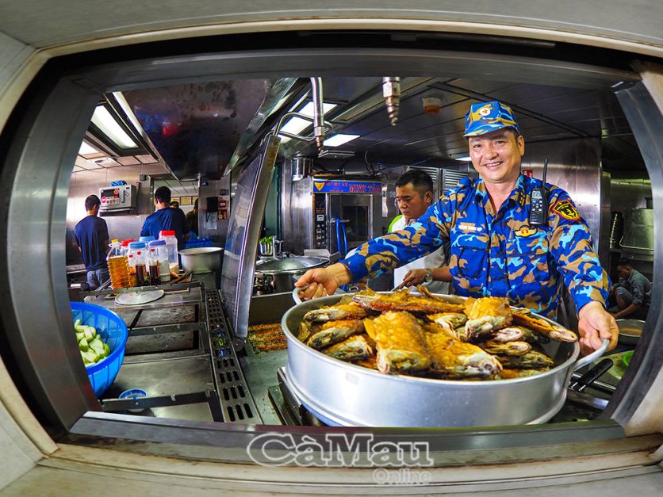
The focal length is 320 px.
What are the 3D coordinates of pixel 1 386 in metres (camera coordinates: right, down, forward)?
(-0.65, 0.27, 0.66)

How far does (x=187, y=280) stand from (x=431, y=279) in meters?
2.81

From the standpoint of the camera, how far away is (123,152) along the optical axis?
7003 millimetres

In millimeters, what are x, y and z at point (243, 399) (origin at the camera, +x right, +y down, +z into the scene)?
(-344, 590, 1277)

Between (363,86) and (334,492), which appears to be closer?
(334,492)

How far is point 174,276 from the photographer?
12.6 feet

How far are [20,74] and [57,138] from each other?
155mm

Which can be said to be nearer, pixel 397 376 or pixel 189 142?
pixel 397 376

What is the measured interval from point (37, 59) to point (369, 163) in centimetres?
800

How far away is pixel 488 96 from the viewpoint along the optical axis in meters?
3.48

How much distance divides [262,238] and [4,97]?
25.4ft

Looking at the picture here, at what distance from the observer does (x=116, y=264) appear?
3.37 meters

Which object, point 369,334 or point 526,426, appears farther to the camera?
point 369,334

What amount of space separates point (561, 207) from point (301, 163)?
22.6 feet

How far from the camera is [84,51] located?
0.75 m

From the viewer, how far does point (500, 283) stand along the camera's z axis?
2048mm

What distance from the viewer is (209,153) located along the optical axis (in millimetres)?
4111

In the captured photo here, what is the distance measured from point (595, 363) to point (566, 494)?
3.39 feet

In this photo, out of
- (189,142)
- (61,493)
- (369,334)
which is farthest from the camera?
(189,142)

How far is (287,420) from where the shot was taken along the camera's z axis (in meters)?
1.08

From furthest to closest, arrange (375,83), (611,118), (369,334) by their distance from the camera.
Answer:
(611,118), (375,83), (369,334)

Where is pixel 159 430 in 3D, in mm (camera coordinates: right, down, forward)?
(-406, 428, 775)

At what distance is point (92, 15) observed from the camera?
0.63 metres
